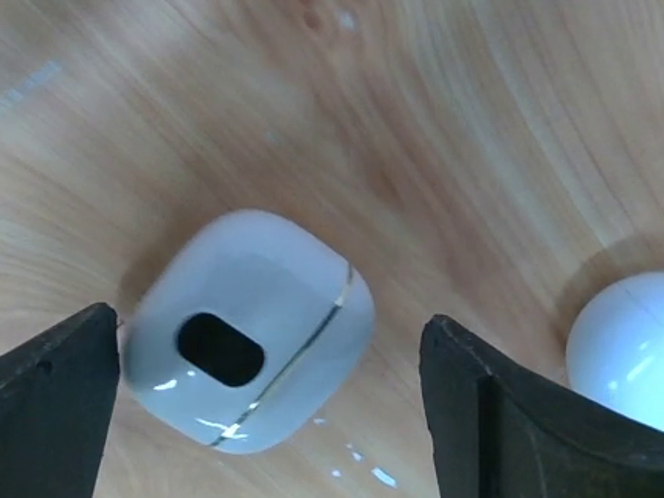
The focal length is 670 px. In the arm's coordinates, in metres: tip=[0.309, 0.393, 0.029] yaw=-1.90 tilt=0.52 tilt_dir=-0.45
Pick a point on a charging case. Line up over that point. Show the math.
Charging case: pixel (249, 332)
Going straight down, the gripper lands at: (267, 320)
Error right in the picture ≈ -0.004 m
Error up in the picture ≈ 0.005 m
Picture right, in the arm's axes = (cos(yaw), sin(yaw)) = (cos(-1.90), sin(-1.90)) = (-0.323, -0.946)
Picture up, in the arm's axes = (-sin(yaw), cos(yaw)) = (0.946, -0.323)
Move = error right · picture right + error up · picture up = -0.004 · (-0.323, -0.946) + 0.005 · (0.946, -0.323) = (0.006, 0.002) m
New position = tip + move = (0.309, 0.393) + (0.006, 0.002) = (0.315, 0.395) m
Length of the move = √(0.006² + 0.002²) = 0.006 m
Lined up before the move (within 0.02 m)? 0.006 < 0.02, so yes
